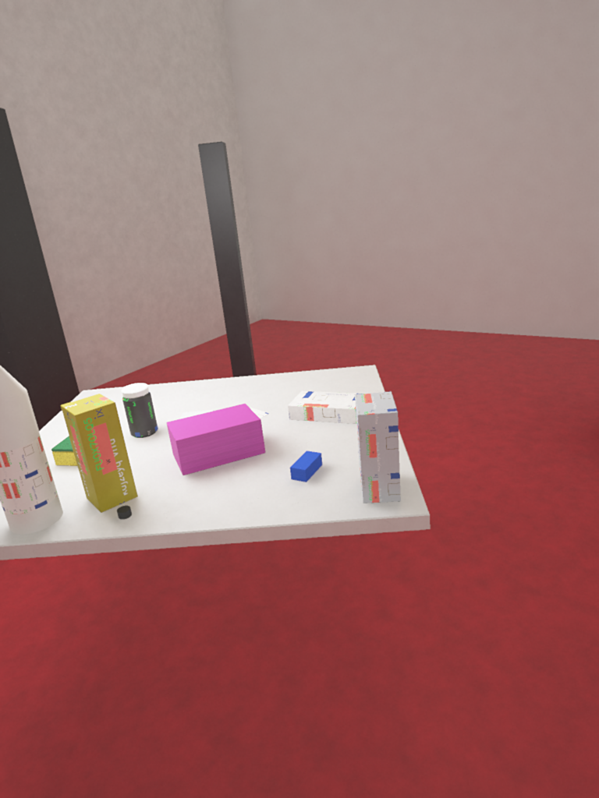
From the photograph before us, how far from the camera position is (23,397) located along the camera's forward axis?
0.88m

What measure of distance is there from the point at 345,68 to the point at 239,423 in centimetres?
360.1

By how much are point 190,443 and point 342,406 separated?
13.93 inches

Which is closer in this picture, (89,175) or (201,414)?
(201,414)

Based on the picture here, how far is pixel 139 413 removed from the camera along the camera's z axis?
1.23 metres

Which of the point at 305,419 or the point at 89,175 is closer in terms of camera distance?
the point at 305,419

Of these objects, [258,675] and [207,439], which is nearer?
[207,439]

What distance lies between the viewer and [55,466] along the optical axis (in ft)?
3.80

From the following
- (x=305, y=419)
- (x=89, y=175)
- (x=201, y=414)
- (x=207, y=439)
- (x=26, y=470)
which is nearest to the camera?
(x=26, y=470)

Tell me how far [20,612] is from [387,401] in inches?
55.13

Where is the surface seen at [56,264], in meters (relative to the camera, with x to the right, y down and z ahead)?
(-1.458, -0.807, 3.284)

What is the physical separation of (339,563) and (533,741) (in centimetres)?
71.5

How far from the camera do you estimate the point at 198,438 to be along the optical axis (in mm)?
1052

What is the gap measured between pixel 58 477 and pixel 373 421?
667 mm

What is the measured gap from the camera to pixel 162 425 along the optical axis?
130.7cm

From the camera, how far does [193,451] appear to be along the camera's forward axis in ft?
3.47

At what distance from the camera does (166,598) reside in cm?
164.7

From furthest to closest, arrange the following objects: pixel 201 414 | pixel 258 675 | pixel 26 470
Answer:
pixel 258 675 → pixel 201 414 → pixel 26 470

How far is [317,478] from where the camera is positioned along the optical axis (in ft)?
3.30

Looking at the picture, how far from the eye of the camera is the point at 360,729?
119.7 cm

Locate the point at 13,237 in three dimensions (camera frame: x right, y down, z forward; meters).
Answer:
(-1.235, -0.699, 2.365)

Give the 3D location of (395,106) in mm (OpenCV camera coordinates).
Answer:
(650, -1977, 3693)

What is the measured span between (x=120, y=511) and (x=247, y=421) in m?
0.29
